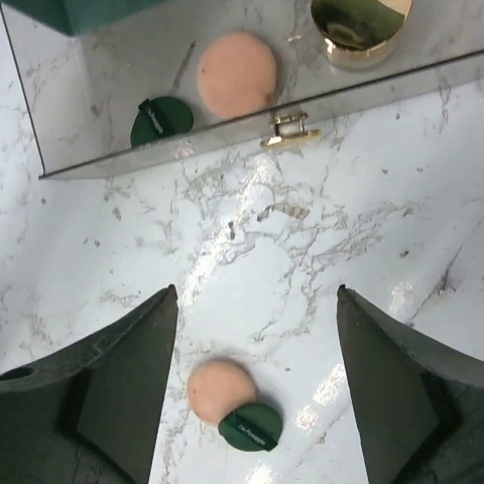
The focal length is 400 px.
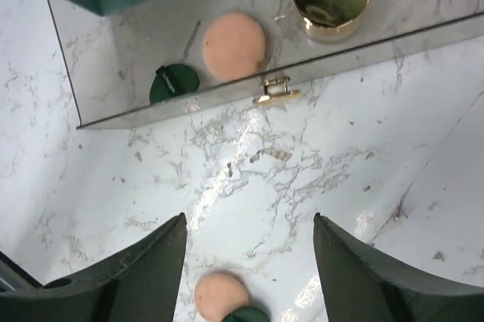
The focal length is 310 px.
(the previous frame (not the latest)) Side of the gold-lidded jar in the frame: right.
